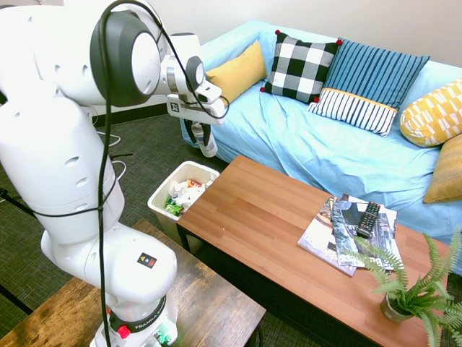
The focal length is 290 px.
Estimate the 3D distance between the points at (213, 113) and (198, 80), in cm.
13.3
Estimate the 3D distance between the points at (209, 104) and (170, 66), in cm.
16.8
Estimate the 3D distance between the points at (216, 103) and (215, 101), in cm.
0.8
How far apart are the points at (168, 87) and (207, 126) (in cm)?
22.4
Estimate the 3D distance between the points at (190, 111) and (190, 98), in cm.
6.9
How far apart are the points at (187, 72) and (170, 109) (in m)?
0.258
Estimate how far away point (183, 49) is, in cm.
73.3
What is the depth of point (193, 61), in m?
0.725
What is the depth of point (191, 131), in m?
0.972
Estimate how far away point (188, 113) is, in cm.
91.8
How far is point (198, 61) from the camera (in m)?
0.745
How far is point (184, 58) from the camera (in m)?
0.715
